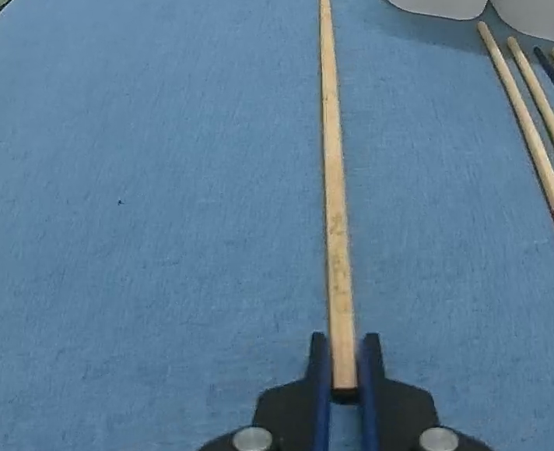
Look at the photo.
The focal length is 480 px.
is the camera less than 0.4 m away from the plain wooden chopstick @ <334, 160>
A: No
B: Yes
-> B
Say the depth of the spot at pixel <73, 118>.
A: 0.12 m
B: 0.28 m
C: 0.19 m
D: 0.43 m
-> C
Depth estimate for the spot at pixel <520, 69>, please.
A: 0.22 m
B: 0.40 m
-> A
Need to know the nearer one: the spot at pixel <338, 255> or the spot at pixel <365, 29>.
A: the spot at pixel <365, 29>
B: the spot at pixel <338, 255>
-> B
